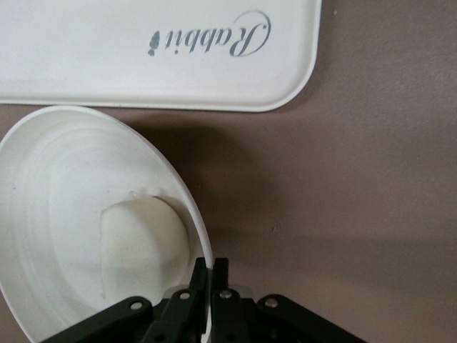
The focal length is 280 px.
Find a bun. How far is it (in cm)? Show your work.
Position in the image: (143, 243)
Edge pixels: (100, 250), (189, 250)
Size in pixels = 189 - 100 = 89 px
True size ≈ 5.3 cm
Depth = focal length · true size / size in pixels = 280 · 5.3 / 89 = 16.7 cm
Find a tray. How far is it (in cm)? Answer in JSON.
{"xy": [107, 64], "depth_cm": 20.9}
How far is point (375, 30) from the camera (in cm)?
16.2
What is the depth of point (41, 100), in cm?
23.0
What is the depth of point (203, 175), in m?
0.21
